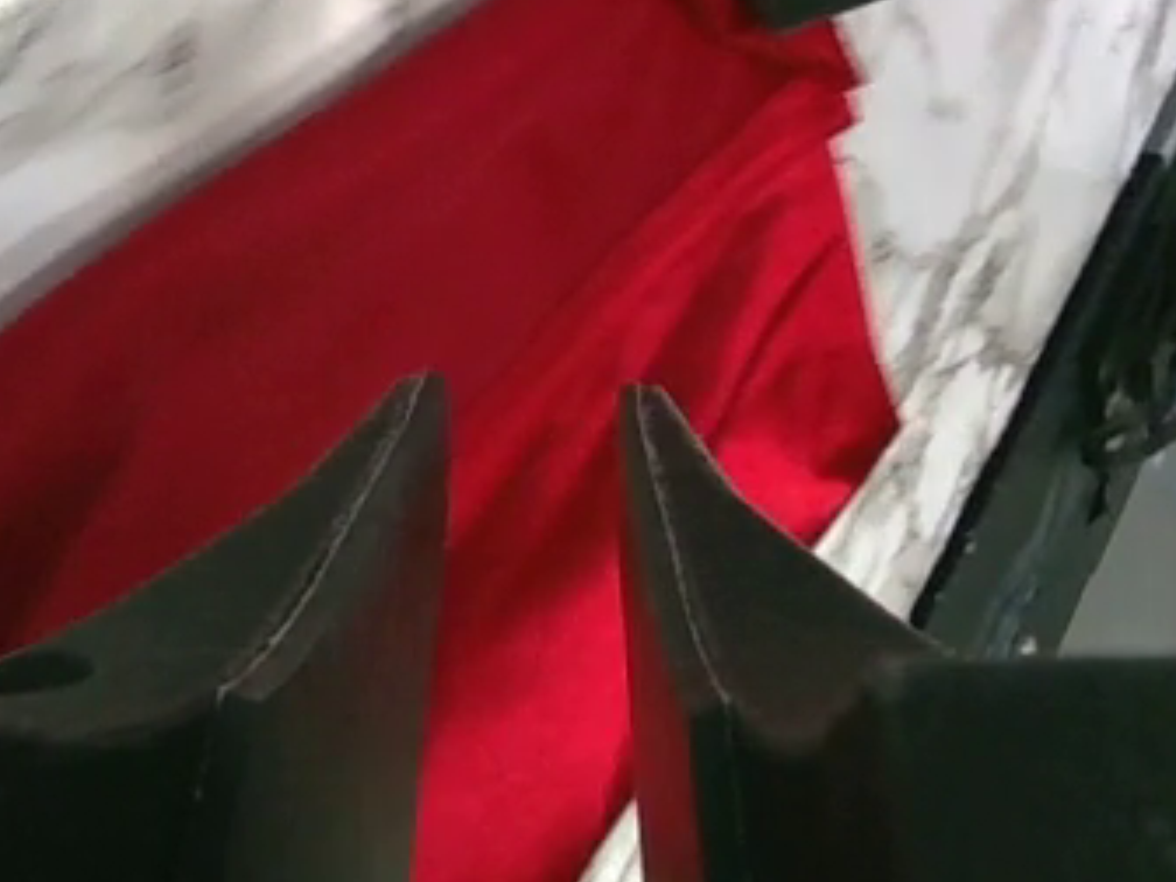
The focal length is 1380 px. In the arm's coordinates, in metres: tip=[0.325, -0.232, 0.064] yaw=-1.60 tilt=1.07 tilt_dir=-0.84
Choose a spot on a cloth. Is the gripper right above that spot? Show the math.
Cloth: pixel (582, 197)
Where the gripper would land: (245, 336)
Gap right in the picture: about 0.073 m
Gap up in the picture: about 0.006 m
Picture right, in the arm's axes = (cos(yaw), sin(yaw)) = (cos(-1.60), sin(-1.60)) = (-0.029, -1.000)
Picture up, in the arm's axes = (-sin(yaw), cos(yaw)) = (1.000, -0.029)
Move = gap right * picture right + gap up * picture up = 0.073 * (-0.029, -1.000) + 0.006 * (1.000, -0.029) = (0.004, -0.073) m
Goal = tip + move = (0.325, -0.232) + (0.004, -0.073) = (0.329, -0.305) m
Distance to move = sqrt(0.004^2 + (-0.073)^2) = 0.073 m
Lined up (within 0.02 m)? 0.073 >= 0.02, so no
